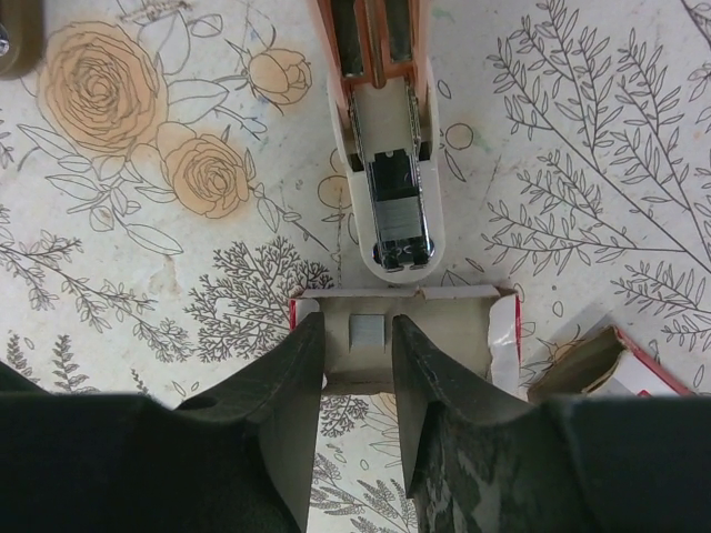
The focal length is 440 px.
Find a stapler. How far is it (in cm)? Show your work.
Position in the image: (381, 83)
Edges: (337, 143), (434, 136)
Size in the image = √((434 - 337)² + (143 - 136)²) = 97 px
Real size ≈ 2.6 cm
Distance = focal length × real size / size in the image = 440 × 2.6 / 97 = 11.8 cm
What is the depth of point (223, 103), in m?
0.13
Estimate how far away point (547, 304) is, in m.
0.15
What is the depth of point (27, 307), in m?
0.16
